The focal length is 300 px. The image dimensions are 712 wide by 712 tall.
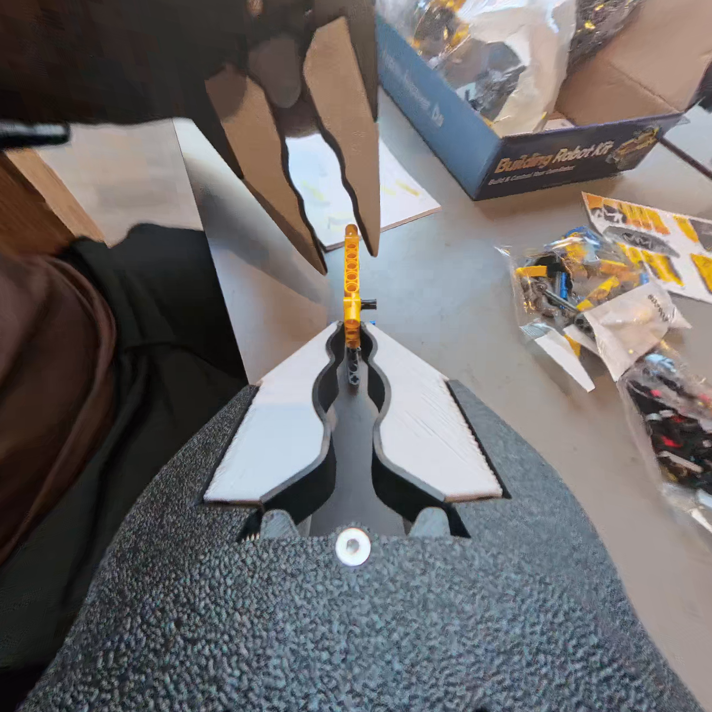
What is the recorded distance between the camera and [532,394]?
0.20 m

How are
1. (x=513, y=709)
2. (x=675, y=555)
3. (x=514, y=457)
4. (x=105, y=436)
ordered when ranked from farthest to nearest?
(x=105, y=436) > (x=675, y=555) > (x=514, y=457) > (x=513, y=709)

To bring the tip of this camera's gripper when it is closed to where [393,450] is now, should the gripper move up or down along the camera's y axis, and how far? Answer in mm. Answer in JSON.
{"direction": "down", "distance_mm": 37}

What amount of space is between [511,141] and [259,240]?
0.23 m

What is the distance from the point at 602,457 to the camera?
188mm

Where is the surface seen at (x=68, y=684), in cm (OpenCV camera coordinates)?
(-3.9, 4.4, 4.0)

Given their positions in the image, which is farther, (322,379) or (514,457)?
(322,379)

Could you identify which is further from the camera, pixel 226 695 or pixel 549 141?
pixel 549 141

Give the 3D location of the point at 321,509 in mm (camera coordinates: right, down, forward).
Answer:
(-18, 82, 159)

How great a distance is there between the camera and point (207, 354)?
32.3cm

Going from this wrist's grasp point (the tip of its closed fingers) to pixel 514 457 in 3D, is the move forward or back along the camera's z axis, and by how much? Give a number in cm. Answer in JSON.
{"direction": "back", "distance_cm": 8.0}

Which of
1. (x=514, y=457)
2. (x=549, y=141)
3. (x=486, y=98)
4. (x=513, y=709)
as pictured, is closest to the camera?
(x=513, y=709)

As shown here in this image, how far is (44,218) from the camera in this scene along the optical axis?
28.82 inches

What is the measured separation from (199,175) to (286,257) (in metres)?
0.12

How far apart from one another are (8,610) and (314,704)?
26.4 cm

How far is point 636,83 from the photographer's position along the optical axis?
1.094 ft

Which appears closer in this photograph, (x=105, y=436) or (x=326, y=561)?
(x=326, y=561)

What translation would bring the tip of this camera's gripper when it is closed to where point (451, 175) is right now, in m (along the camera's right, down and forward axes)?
(0.101, -0.175, 0.161)

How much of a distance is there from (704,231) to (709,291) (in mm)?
96

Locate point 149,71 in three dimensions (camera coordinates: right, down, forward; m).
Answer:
(-0.145, -0.199, 0.209)

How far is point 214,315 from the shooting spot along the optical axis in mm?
344

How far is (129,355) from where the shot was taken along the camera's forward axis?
283 mm

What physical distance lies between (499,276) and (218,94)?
8.85 inches

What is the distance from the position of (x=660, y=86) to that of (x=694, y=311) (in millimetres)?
259

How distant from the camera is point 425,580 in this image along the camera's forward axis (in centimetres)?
4.7

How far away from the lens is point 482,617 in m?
0.04

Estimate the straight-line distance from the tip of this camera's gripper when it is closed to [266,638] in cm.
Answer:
12.4
